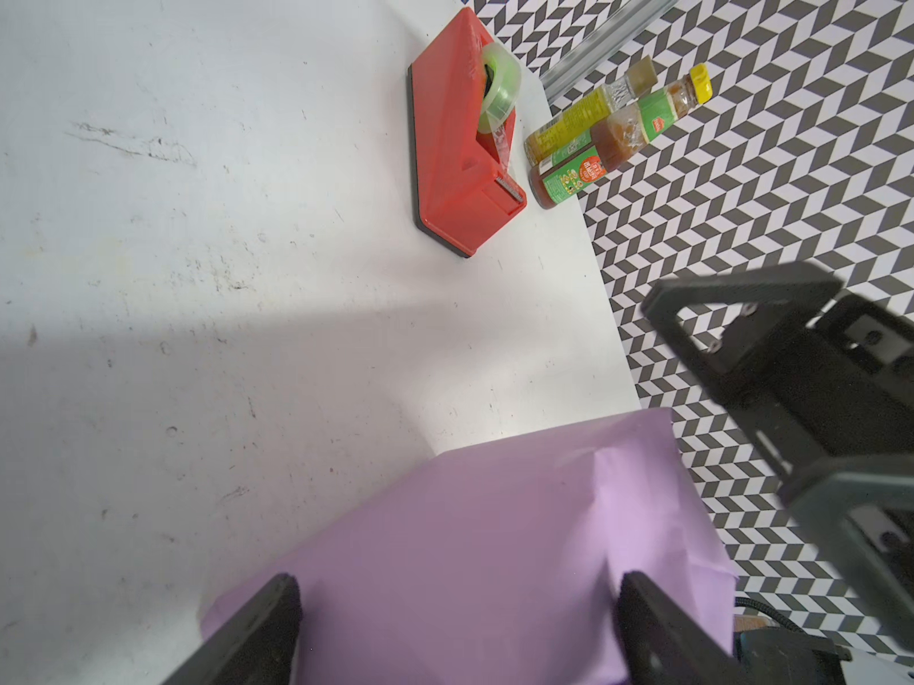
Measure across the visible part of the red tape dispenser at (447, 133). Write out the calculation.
True span ~ 8.3 cm
Edges: (410, 135), (513, 130)
Span in the image = sqrt((513 - 410)**2 + (135 - 130)**2) = 103 px
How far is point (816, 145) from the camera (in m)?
0.523
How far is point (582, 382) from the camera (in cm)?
48.2
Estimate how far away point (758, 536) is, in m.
0.616
